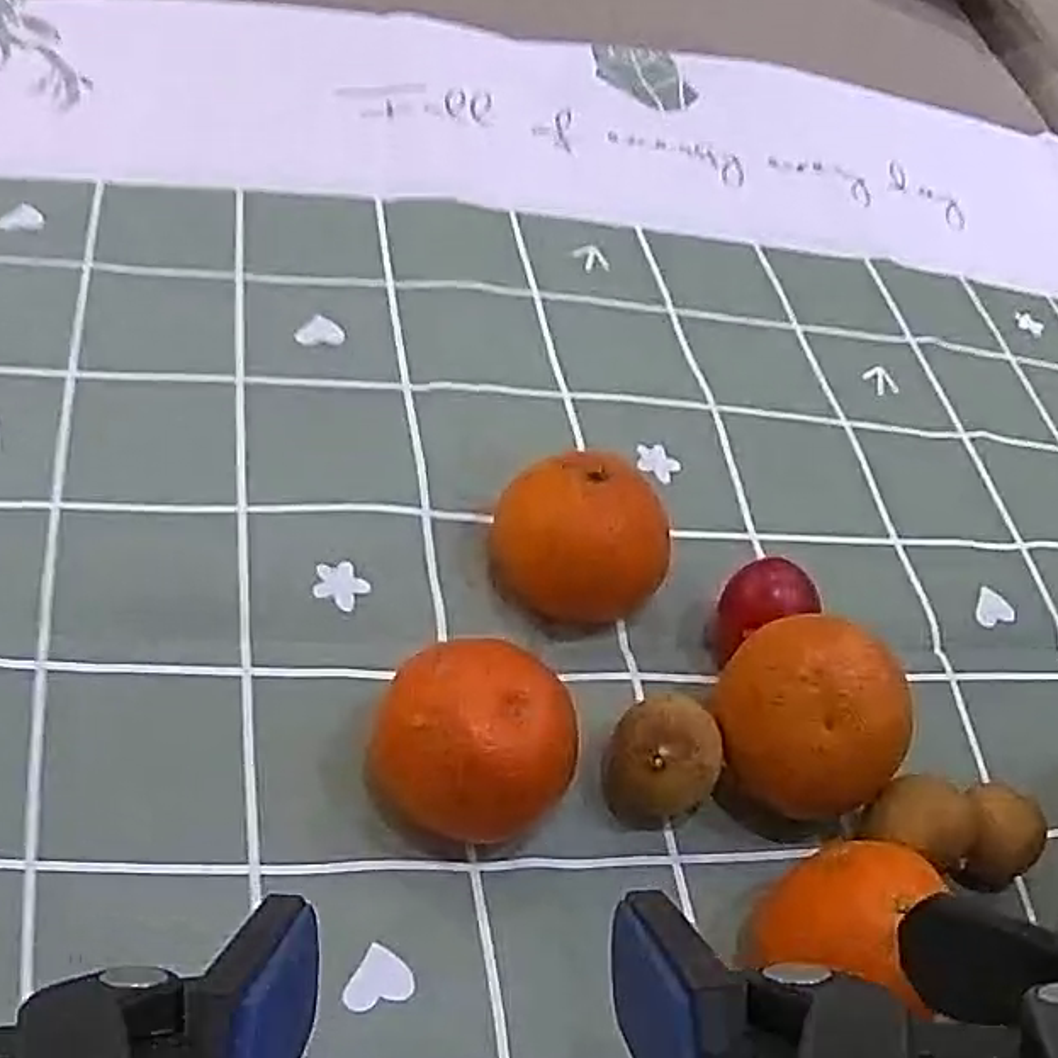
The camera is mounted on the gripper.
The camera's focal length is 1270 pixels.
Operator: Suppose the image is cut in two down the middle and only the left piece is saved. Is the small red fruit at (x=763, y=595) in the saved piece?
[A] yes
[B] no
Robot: [B] no
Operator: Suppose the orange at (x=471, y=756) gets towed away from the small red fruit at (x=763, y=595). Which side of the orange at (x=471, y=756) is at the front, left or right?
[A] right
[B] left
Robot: [B] left
